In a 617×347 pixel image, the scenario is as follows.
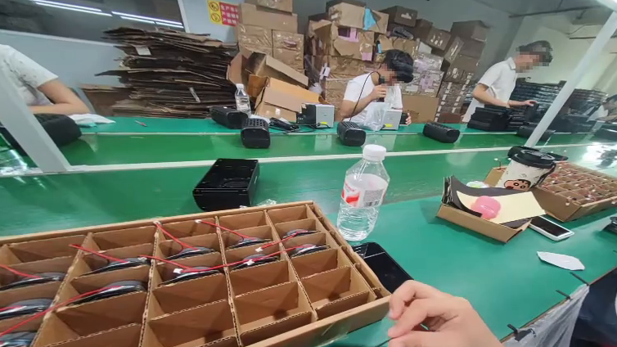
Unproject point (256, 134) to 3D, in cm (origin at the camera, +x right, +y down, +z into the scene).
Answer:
(-17.3, -17.3, 101.9)

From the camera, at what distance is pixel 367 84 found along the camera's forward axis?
1.810 metres

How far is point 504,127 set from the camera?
183.6 cm

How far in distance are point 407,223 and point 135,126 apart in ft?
4.145

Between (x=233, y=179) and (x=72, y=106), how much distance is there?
1159 millimetres

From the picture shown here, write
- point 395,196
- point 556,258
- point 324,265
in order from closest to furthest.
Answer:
point 324,265 → point 556,258 → point 395,196

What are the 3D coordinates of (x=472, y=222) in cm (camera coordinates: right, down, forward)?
(33.5, 12.9, 45.9)

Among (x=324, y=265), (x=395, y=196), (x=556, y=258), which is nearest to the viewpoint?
(x=324, y=265)

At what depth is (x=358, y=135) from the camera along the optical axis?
3.737 feet

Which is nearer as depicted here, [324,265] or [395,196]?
[324,265]

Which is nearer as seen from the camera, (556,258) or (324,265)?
(324,265)

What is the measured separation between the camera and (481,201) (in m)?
0.508

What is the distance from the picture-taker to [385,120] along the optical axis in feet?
4.975

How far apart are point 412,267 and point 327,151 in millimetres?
1166

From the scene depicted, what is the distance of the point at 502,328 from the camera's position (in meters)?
0.251

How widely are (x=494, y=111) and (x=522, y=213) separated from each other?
1797 millimetres

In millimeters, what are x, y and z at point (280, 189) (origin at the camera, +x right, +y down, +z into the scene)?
(-68, 57, 684)

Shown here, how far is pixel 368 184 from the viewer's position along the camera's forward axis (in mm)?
376

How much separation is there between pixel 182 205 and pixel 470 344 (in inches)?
23.46

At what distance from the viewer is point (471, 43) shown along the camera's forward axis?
405.6cm

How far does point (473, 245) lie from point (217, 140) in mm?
1018

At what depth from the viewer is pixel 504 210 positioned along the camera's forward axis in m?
0.483
